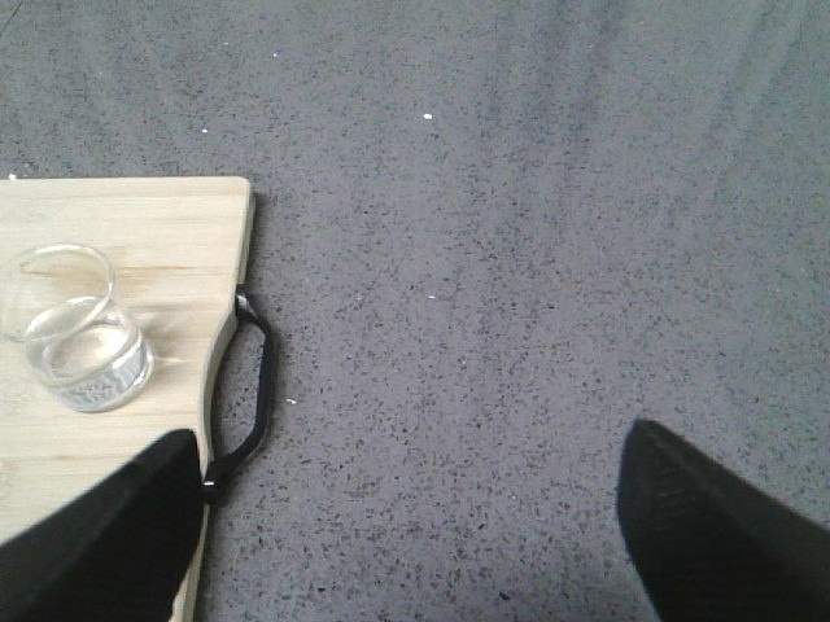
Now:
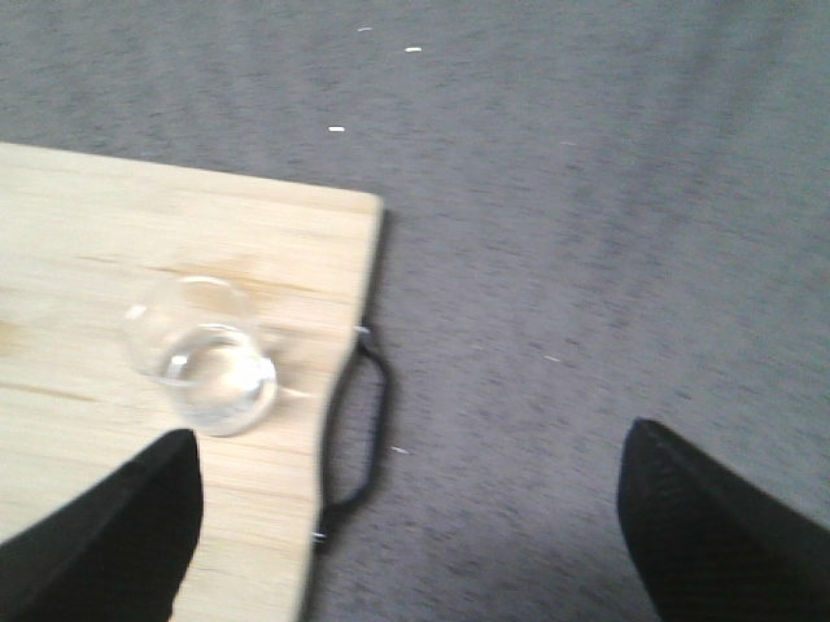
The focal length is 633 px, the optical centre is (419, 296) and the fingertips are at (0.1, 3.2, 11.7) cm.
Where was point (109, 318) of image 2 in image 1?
out of view
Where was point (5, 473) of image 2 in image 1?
out of view
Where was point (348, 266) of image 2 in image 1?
[221, 242]
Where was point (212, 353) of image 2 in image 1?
[84, 334]
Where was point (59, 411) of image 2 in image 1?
out of view
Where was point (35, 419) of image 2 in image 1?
out of view
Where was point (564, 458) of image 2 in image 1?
[451, 376]
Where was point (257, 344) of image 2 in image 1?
[132, 322]
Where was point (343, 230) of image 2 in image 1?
[213, 211]
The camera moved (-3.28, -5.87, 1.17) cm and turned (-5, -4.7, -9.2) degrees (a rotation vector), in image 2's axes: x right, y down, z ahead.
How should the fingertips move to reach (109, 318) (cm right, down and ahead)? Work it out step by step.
In image 1: out of view, so can't triangulate
Depth ≈ 31.4 cm
Right of the camera ≈ -15.2 cm
Down from the camera ≈ 1.0 cm
Offset = (right, down, depth) - fingertips = (-15.2, 1.0, 31.4) - (0.1, 3.2, 11.7) = (-15.3, -2.2, 19.7) cm
Would closing now pinch that exact spot? no
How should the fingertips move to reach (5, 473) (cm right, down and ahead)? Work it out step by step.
In image 1: out of view, so can't triangulate
Depth ≈ 27.1 cm
Right of the camera ≈ -17.5 cm
Down from the camera ≈ 7.5 cm
Offset = (right, down, depth) - fingertips = (-17.5, 7.5, 27.1) - (0.1, 3.2, 11.7) = (-17.6, 4.3, 15.4) cm
Would closing now pinch that exact spot? no
